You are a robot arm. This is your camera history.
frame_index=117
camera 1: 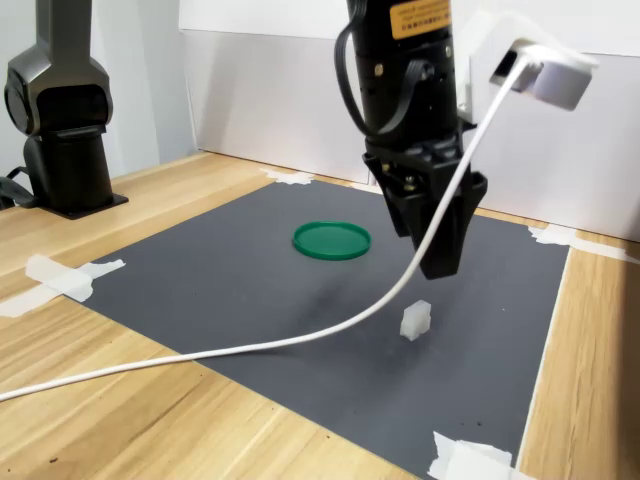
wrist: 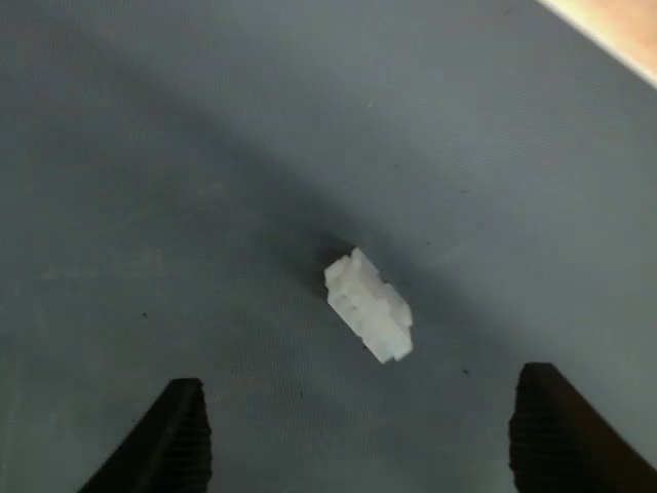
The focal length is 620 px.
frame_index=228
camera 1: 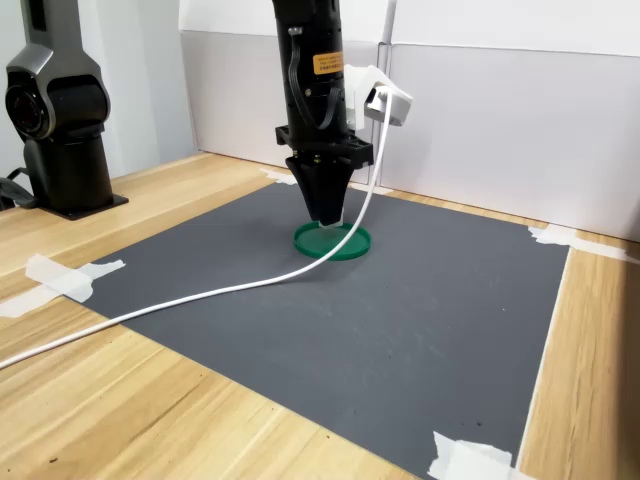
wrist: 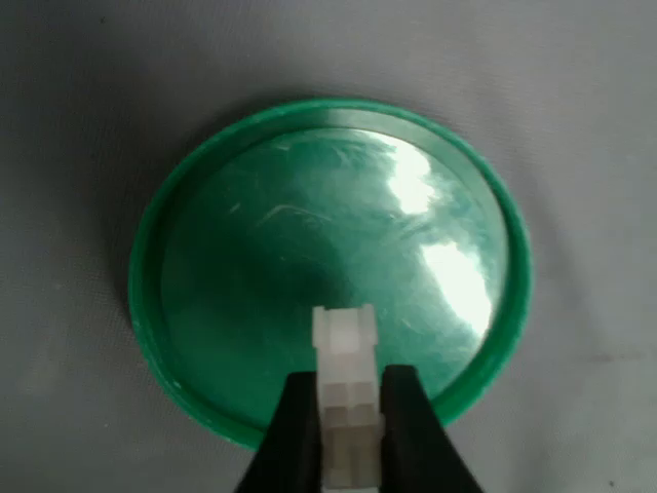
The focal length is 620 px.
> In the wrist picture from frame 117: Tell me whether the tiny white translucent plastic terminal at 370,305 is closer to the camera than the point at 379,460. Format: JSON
{"value": true}
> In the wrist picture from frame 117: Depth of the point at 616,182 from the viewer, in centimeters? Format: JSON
{"value_cm": 16.3}
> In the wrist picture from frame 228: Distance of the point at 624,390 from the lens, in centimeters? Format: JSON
{"value_cm": 16.5}
